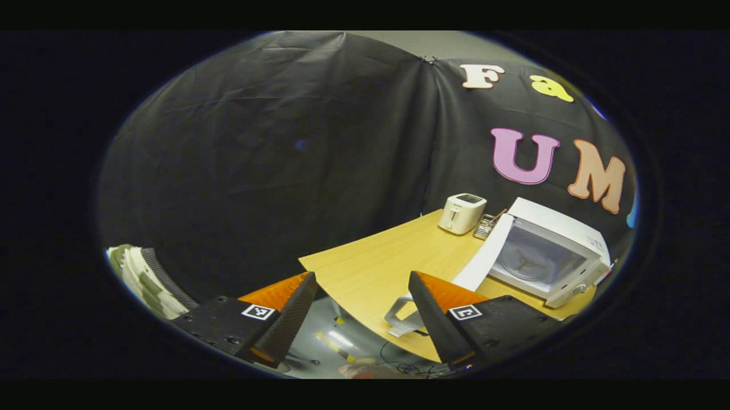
(1) Work out how far the point at (369, 135) is from the camera's viewpoint. Report lengths in centimetres. A rough figure will do. Write numbers in words.
Solution: sixty-four centimetres
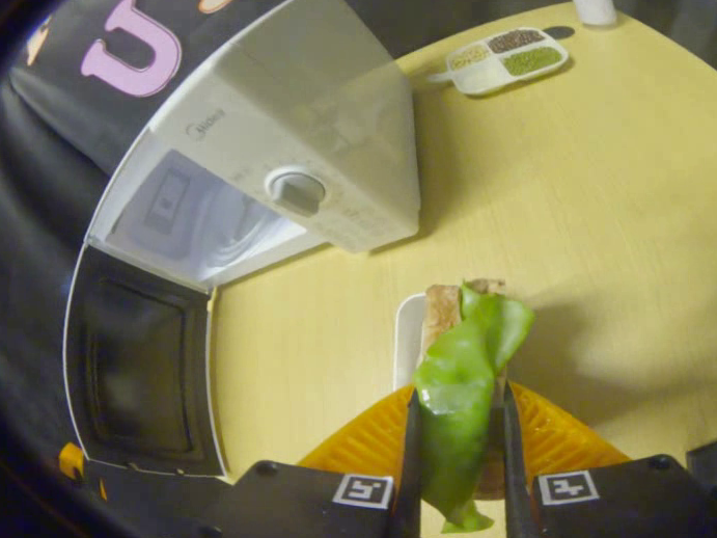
(2) Work out how far the point at (421, 71) is from the camera's viewpoint. Report lengths in centimetres. A rough figure will do. Write numbers in words.
Solution: forty-two centimetres
